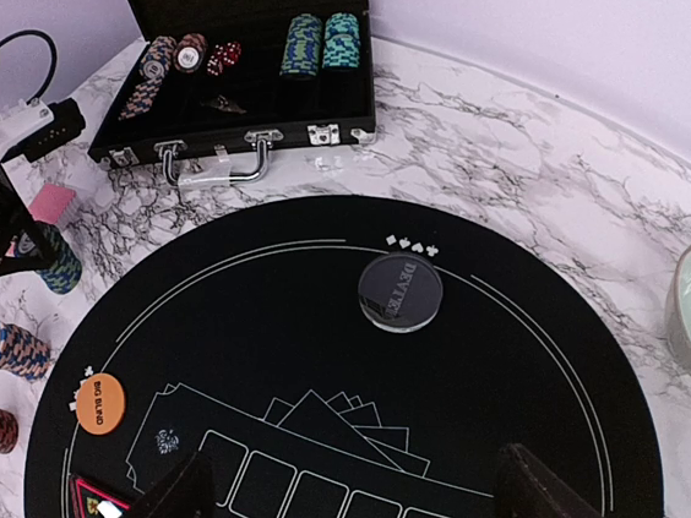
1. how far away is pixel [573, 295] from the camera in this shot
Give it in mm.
about 290 mm
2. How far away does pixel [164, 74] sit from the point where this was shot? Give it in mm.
about 450 mm
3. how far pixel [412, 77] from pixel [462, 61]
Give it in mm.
about 83 mm
